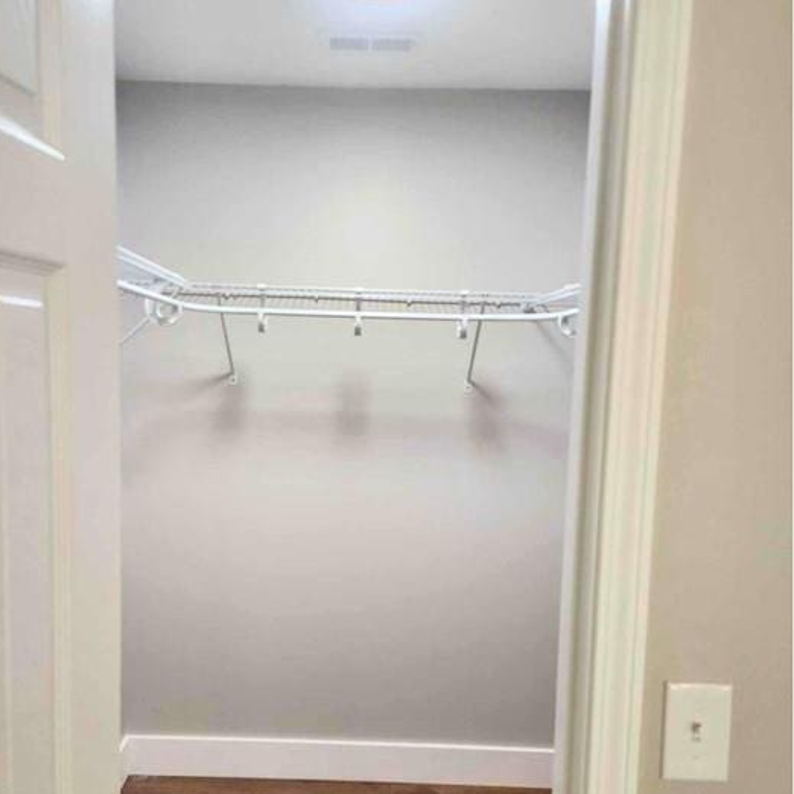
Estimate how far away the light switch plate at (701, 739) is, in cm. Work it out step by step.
Endpoints: (696, 682), (696, 783)
Physical size ≈ 12.1 cm
Size in pixels = 783 - 682 = 101 px
Focal length ≈ 710 px
Depth = focal length * physical size / size in pixels = 710 * 12.1 / 101 = 85.1 cm
